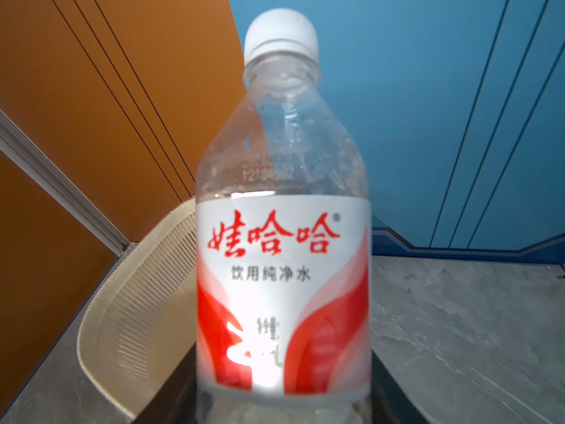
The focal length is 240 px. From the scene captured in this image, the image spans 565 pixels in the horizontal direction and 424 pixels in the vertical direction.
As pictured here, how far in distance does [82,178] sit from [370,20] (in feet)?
2.461

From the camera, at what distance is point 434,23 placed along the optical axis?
28.3 cm

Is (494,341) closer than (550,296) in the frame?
Yes

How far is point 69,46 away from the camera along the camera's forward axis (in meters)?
0.391

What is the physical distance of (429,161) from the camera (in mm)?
408

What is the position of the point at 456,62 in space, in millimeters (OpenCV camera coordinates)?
(226, -181, 305)

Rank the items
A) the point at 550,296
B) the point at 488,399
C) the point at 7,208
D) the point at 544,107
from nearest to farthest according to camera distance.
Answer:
the point at 544,107
the point at 488,399
the point at 550,296
the point at 7,208

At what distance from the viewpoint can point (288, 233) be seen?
0.061 meters

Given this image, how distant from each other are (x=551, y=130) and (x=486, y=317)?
313 mm

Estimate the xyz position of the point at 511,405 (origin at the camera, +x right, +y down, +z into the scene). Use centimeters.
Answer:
(34.6, 27.4, 36.9)

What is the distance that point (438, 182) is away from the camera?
43.2 cm

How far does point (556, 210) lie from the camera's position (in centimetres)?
42.2

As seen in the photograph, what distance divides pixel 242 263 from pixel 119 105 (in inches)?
21.22

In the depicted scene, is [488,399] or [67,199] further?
[67,199]

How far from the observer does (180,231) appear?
378mm

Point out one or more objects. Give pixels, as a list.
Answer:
- upright clear bottle [282, 257]

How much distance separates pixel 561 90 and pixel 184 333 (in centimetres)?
62.6

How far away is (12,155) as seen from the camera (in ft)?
1.841
